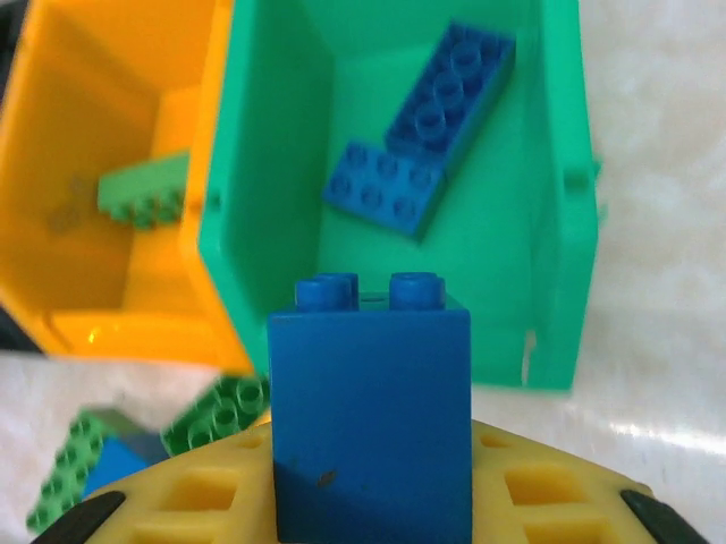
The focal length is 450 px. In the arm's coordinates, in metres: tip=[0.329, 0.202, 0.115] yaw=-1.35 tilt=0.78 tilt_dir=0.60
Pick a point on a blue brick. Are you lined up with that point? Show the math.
Blue brick: at (371, 408)
Spot straight below the gripper: (366, 445)
Offset right in the picture ≈ 0.011 m
Offset up in the picture ≈ 0.008 m
Picture right, in the arm's axes = (cos(yaw), sin(yaw)) = (cos(-1.35), sin(-1.35)) = (0.219, -0.976)
Picture up, in the arm's axes = (-sin(yaw), cos(yaw)) = (0.976, 0.219)
Move = offset right × picture right + offset up × picture up = 0.011 × (0.219, -0.976) + 0.008 × (0.976, 0.219) = (0.010, -0.009) m
New position = tip + move = (0.329, 0.202) + (0.010, -0.009) = (0.339, 0.193) m
Length of the move = √(0.010² + (-0.009)²) = 0.013 m
Lined up (within 0.02 m)? 0.013 < 0.02, so yes
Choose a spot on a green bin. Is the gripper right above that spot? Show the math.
Green bin: at (564, 227)
Spot straight below the gripper: (366, 445)
Offset right in the picture ≈ 0.046 m
Offset up in the picture ≈ 0.052 m
Picture right, in the arm's axes = (cos(yaw), sin(yaw)) = (cos(-1.35), sin(-1.35)) = (0.219, -0.976)
Picture up, in the arm's axes = (-sin(yaw), cos(yaw)) = (0.976, 0.219)
Move = offset right × picture right + offset up × picture up = 0.046 × (0.219, -0.976) + 0.052 × (0.976, 0.219) = (0.061, -0.034) m
New position = tip + move = (0.329, 0.202) + (0.061, -0.034) = (0.390, 0.168) m
Length of the move = √(0.061² + (-0.034)²) = 0.070 m
Lined up (within 0.02 m)? 0.070 ≥ 0.02, so no
